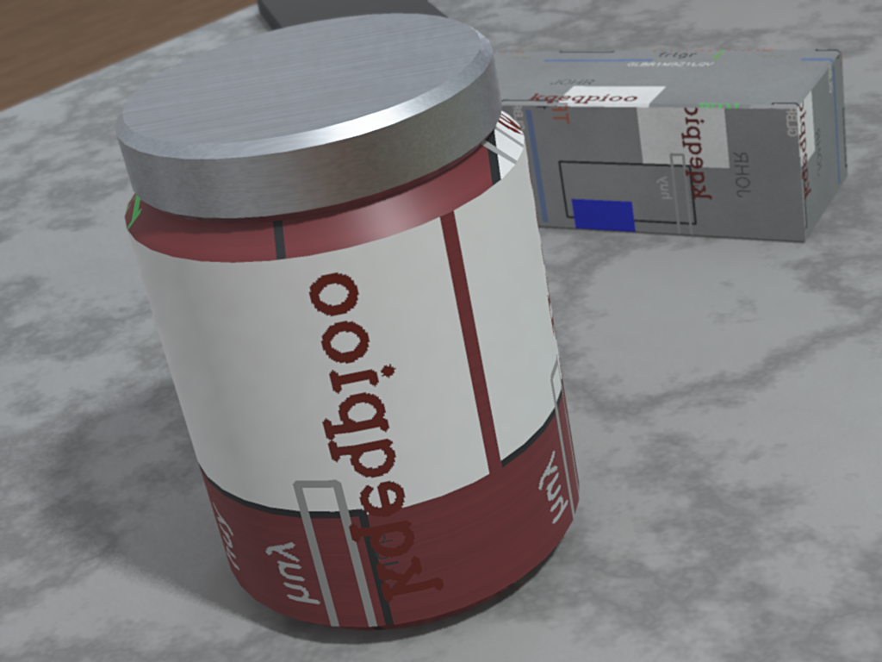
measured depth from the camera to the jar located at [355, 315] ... 25.1 centimetres
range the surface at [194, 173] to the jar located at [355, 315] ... 3.7 centimetres
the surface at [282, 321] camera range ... 25.2 centimetres
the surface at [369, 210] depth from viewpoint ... 24.8 centimetres
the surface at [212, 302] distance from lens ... 25.5 centimetres
